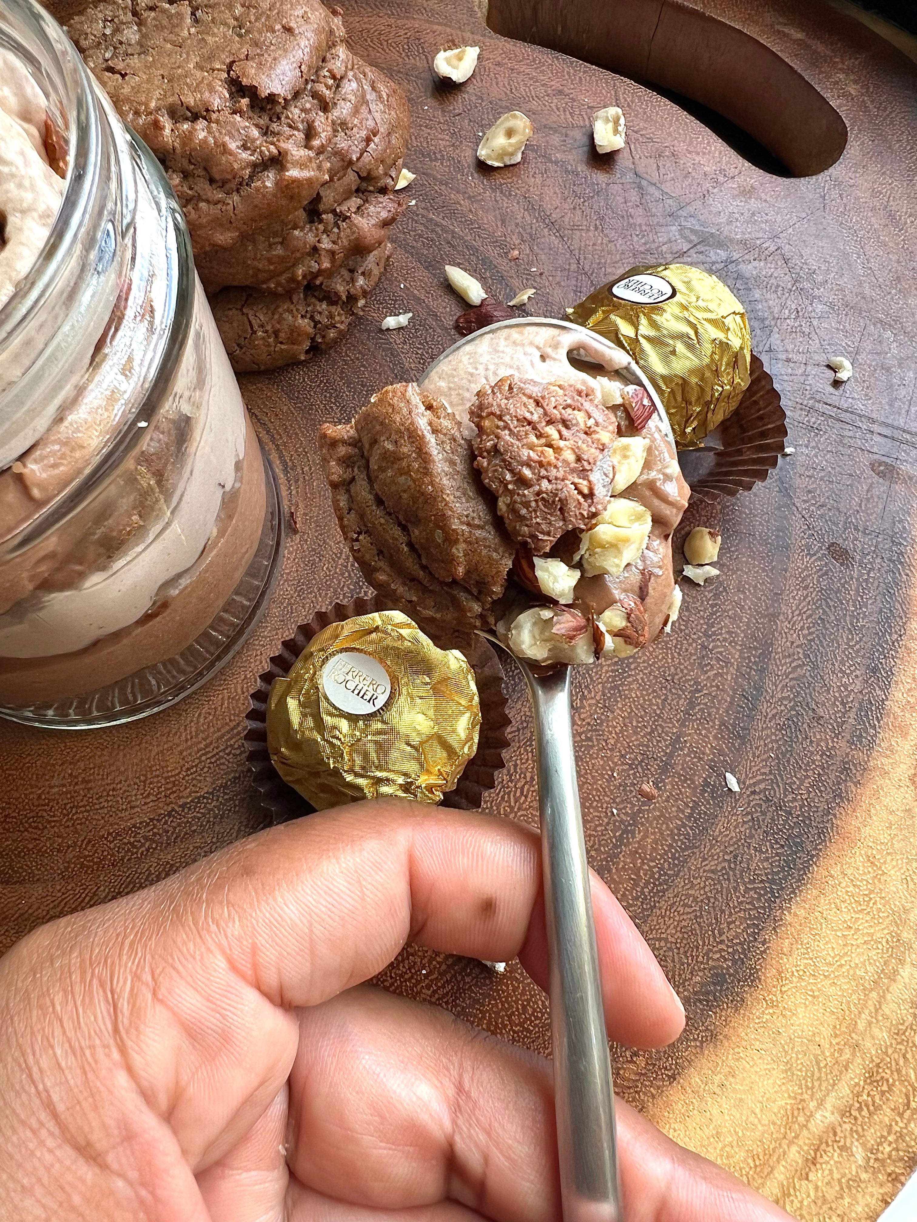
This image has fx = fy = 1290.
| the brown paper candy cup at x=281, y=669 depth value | 22 cm |
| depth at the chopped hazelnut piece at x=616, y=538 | 16 cm |
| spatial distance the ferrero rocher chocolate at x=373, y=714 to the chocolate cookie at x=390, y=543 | 4 cm |
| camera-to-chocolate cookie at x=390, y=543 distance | 17 cm |
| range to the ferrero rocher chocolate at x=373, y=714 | 20 cm |
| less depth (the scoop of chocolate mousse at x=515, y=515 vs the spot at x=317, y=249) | the scoop of chocolate mousse at x=515, y=515 |
